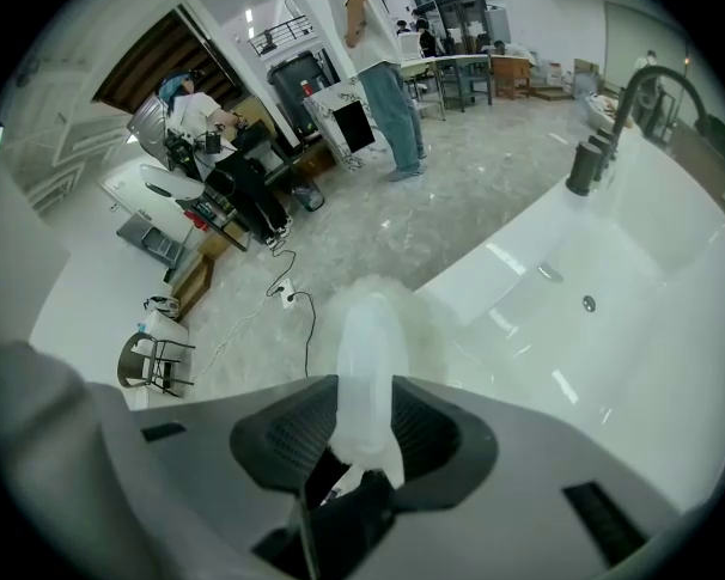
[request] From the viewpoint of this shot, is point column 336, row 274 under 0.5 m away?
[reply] No.
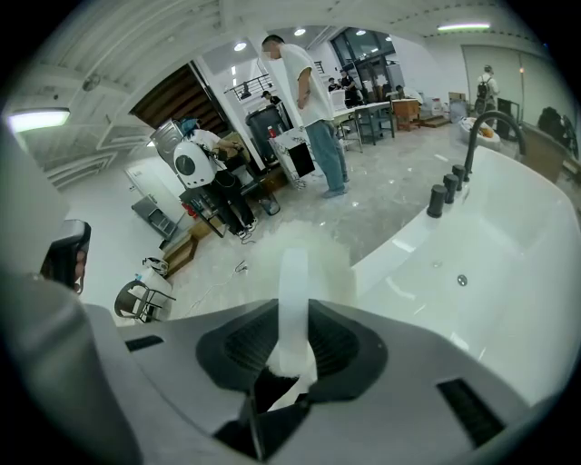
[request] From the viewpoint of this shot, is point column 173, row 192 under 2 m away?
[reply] No.
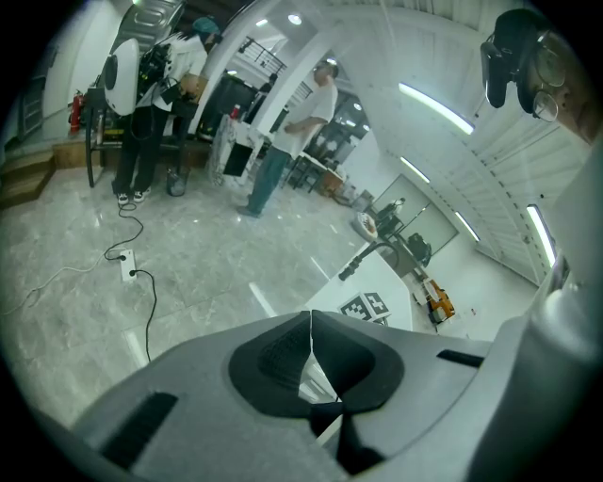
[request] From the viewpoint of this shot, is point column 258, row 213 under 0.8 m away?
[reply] No.
